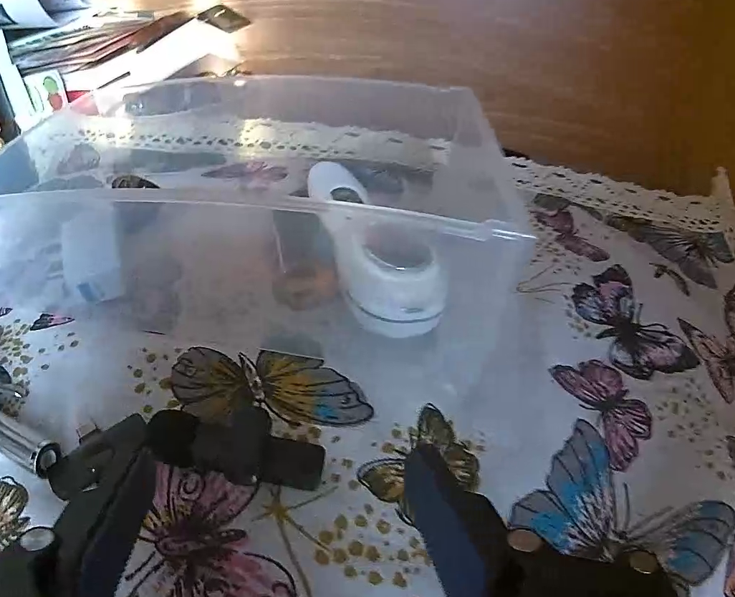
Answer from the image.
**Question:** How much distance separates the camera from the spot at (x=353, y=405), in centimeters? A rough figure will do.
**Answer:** 16cm

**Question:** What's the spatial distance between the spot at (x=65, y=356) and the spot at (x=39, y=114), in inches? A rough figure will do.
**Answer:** 10in

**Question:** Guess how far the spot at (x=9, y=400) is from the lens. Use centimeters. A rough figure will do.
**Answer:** 14cm

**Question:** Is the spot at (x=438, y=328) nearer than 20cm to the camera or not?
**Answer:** yep

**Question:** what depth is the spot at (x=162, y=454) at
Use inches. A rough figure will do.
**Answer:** 5in

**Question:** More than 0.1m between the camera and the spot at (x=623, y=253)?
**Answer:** yep

